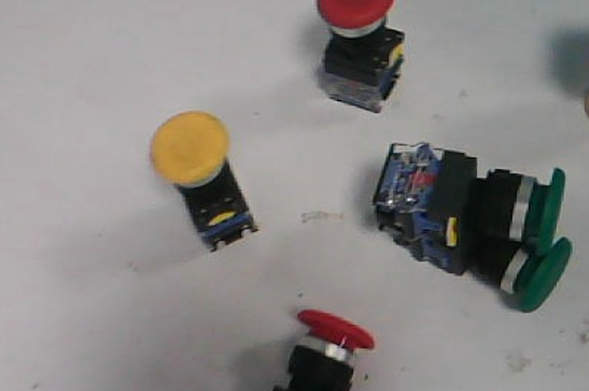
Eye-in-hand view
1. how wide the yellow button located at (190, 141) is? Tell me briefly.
That'd be about 1.4 inches.
